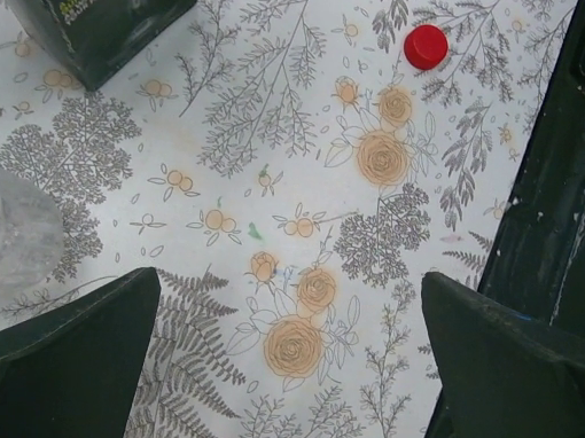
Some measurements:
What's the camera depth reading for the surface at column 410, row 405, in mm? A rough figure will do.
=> ~311 mm
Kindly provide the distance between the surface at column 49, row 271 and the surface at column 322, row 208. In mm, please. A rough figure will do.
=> ~174 mm
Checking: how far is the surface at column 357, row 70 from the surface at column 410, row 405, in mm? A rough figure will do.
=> ~243 mm
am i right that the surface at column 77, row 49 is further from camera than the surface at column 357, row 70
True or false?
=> False
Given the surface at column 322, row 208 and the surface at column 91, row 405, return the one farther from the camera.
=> The surface at column 322, row 208
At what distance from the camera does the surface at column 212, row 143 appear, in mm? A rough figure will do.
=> ~299 mm
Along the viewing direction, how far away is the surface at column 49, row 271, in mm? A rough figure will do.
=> ~258 mm
